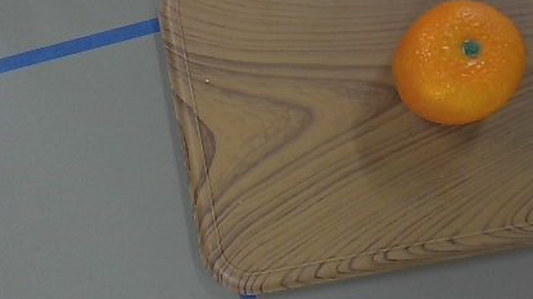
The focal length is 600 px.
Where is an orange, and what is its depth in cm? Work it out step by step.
Position in the image: (460, 57)
Edge pixels: (423, 117), (495, 9)
Apparent size = sqrt((495 - 423)^2 + (117 - 9)^2) = 130 px
Physical size ≈ 7.1 cm
Depth = focal length * physical size / apparent size = 600 * 7.1 / 130 = 32.8 cm
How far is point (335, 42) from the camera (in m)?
0.38
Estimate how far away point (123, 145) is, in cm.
39.4
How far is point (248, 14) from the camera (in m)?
0.39
